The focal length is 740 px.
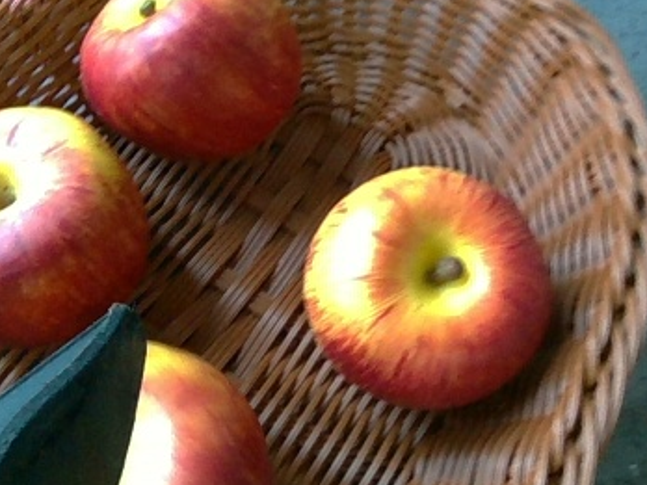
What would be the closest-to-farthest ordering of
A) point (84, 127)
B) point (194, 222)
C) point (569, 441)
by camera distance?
1. point (569, 441)
2. point (84, 127)
3. point (194, 222)

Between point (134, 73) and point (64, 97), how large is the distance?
61mm

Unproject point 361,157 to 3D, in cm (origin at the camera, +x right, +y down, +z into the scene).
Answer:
(1.6, -3.5, 29.6)

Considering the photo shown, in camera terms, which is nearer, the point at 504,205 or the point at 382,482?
the point at 504,205

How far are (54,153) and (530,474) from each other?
161mm

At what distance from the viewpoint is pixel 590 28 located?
26.1 centimetres

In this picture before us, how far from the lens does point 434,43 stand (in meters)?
0.308

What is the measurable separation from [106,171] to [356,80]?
0.427ft

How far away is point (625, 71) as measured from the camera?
0.252 metres

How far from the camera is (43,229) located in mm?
211

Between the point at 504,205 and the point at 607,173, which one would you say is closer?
the point at 504,205

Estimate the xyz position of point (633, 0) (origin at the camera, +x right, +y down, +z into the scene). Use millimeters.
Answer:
(162, -126, 367)

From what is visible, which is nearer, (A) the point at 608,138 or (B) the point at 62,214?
(B) the point at 62,214

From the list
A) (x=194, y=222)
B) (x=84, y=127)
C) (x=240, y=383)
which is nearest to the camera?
(x=84, y=127)

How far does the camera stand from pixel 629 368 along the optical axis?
0.679 feet

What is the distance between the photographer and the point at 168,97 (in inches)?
9.36

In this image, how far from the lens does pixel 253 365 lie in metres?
0.260

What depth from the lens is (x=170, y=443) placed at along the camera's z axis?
0.584 ft

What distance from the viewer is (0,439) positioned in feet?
0.247

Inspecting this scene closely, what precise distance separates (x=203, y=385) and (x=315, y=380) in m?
0.070

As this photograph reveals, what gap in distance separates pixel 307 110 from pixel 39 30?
0.346 feet

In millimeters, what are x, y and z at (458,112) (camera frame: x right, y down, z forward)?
(58, -56, 312)
